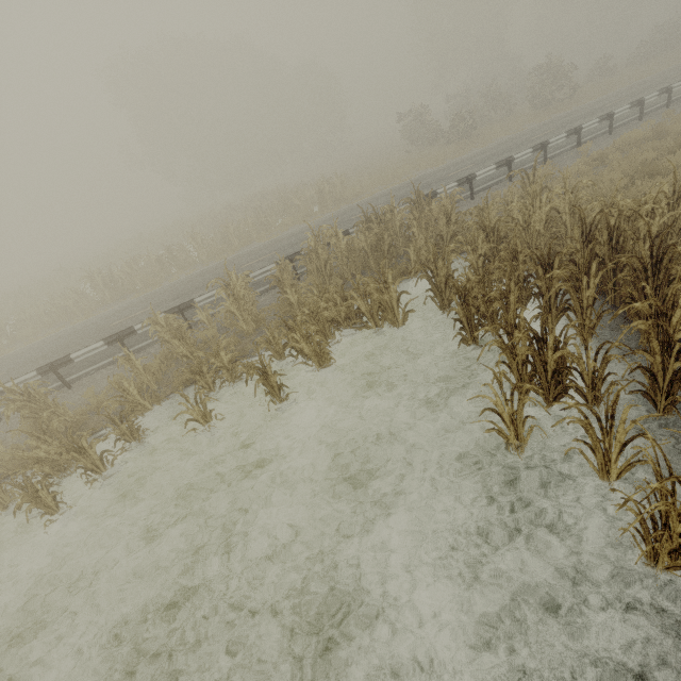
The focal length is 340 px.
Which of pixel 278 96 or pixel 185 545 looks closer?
pixel 185 545

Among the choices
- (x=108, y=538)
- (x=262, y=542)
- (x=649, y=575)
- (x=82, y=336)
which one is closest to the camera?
(x=649, y=575)

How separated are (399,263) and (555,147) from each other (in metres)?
11.9

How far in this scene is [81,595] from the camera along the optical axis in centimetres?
556

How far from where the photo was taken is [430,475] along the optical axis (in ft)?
17.1

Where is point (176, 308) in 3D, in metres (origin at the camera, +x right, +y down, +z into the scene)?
(-5.44, -1.07, 11.27)

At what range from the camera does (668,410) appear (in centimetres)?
423

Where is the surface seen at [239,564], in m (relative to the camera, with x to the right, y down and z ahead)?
(-1.53, 3.40, 5.17)

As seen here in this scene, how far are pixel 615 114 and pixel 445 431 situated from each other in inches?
751

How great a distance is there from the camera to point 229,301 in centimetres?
915

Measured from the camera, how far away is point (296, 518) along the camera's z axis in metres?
5.51

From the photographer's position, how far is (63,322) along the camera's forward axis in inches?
729

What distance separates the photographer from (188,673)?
4223 mm

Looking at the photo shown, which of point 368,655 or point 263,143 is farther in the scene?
point 263,143

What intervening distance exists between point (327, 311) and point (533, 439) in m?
5.44

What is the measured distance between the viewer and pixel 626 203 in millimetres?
6406

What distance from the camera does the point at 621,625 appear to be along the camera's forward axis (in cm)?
321

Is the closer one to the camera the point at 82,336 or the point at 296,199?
the point at 82,336

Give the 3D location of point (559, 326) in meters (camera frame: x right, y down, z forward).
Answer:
(4.26, -0.28, 6.64)

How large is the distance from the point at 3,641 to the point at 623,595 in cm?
857

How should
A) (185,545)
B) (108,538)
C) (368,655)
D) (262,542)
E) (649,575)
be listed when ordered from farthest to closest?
(108,538) → (185,545) → (262,542) → (368,655) → (649,575)
